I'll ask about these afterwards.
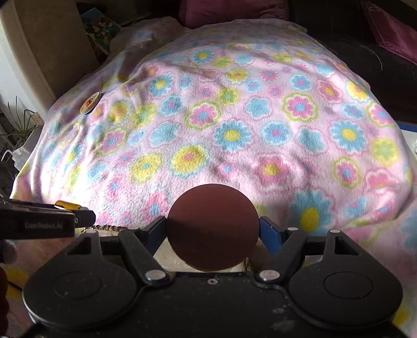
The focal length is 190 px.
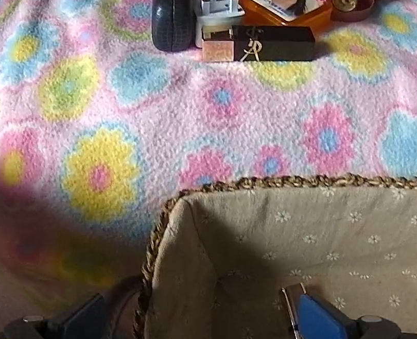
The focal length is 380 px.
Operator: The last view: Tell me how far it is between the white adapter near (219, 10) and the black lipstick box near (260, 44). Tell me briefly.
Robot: Somewhere around 1.7 inches.
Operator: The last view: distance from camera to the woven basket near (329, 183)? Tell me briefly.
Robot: Looks like 8.4 inches.
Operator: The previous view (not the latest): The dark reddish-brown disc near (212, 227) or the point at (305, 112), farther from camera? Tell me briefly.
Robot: The point at (305, 112) is more distant.
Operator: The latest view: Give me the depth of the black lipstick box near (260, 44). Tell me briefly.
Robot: It's 10.0 inches away.
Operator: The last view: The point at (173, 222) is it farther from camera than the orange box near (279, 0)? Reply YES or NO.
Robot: NO
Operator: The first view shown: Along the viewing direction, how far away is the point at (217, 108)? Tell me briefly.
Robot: The depth is 13.9 inches.
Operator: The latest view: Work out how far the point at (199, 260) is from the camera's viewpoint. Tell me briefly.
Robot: Roughly 9.2 inches from the viewpoint.
